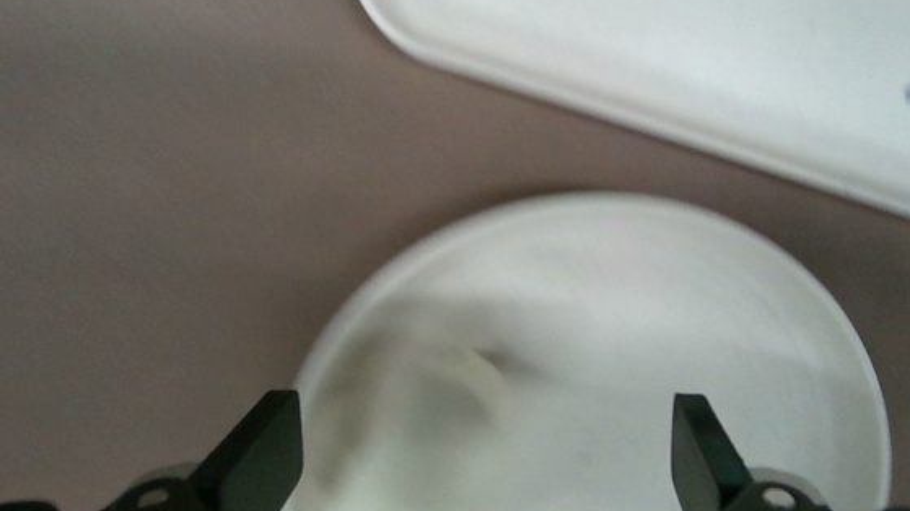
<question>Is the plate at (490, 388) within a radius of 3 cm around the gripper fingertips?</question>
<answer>No</answer>
